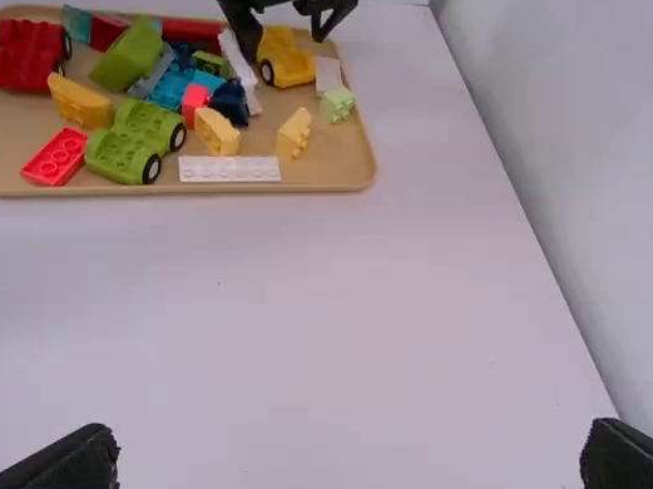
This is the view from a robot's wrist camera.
Which side of the image centre has room free of the green car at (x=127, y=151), left or right?
Answer:
Right
To move the tray at (x=10, y=126) farther from the frame's centre, would a left or right pan of the camera help?
Answer:
Right
